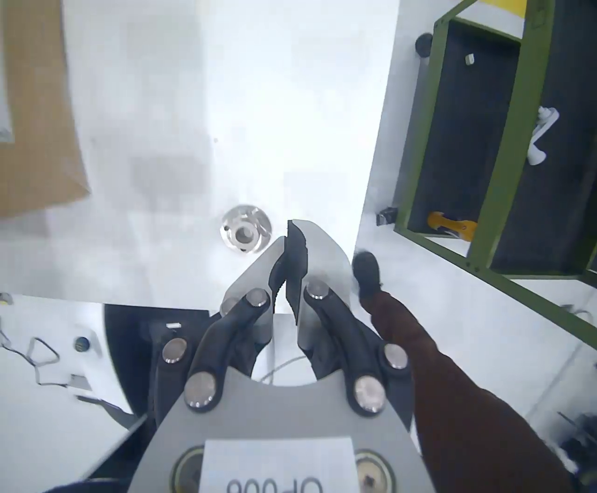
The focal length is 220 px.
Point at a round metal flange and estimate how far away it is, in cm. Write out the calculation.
Location: (245, 230)
Edges: (220, 228), (271, 228)
Size in the image = 271 - 220 = 51 px
Physical size ~ 5.7 cm
Depth = focal length * physical size / size in the image = 220 * 5.7 / 51 = 24.6 cm
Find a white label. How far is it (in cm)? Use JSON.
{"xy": [315, 464], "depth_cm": 4.6}
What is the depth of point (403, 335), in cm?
66.9
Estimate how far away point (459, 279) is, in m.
1.03
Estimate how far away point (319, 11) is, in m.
0.19
